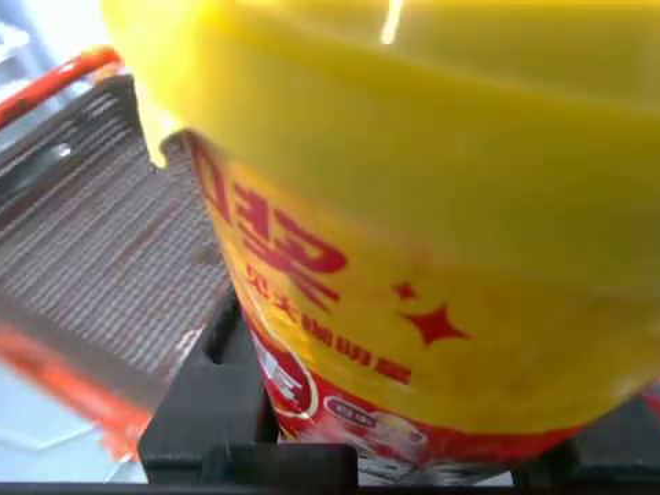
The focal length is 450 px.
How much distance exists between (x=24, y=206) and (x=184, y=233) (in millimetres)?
215

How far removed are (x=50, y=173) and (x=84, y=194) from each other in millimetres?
61

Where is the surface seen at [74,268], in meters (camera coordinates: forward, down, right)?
(0.547, 0.025, -0.302)

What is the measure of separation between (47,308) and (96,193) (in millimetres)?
161

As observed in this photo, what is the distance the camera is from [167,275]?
54.0 cm

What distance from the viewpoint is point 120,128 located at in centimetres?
65.8

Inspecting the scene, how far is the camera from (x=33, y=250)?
560 mm

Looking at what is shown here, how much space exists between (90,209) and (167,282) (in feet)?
0.511

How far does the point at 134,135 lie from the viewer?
25.76 inches

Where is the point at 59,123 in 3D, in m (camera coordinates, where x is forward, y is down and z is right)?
(0.609, -0.164, -0.355)

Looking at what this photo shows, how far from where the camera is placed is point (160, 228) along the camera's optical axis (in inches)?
22.54

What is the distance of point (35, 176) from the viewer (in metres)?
0.605

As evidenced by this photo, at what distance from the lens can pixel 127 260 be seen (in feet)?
1.807

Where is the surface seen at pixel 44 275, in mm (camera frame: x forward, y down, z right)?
(544, 33, -336)

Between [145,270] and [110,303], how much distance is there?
52 mm

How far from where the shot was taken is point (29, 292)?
531mm

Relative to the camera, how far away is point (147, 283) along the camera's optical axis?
0.535 meters
